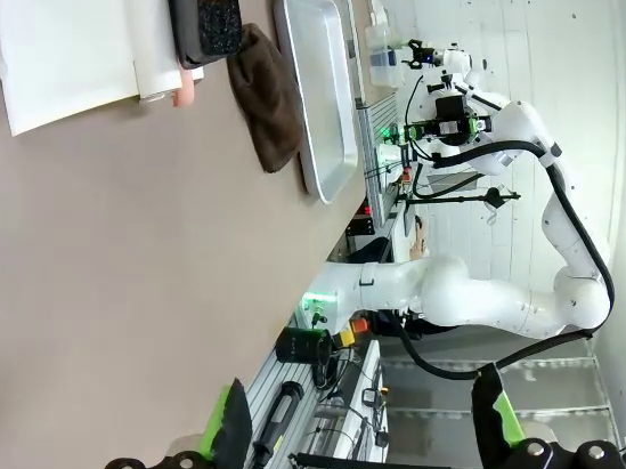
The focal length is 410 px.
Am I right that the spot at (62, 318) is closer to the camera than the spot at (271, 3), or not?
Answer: yes
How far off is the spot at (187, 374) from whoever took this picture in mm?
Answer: Close to 361mm.
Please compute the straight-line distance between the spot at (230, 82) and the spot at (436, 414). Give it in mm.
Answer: The distance is about 3323mm.
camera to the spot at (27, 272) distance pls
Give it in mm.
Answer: 213mm from the camera.
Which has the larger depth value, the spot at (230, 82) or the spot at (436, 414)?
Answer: It would be the spot at (436, 414).
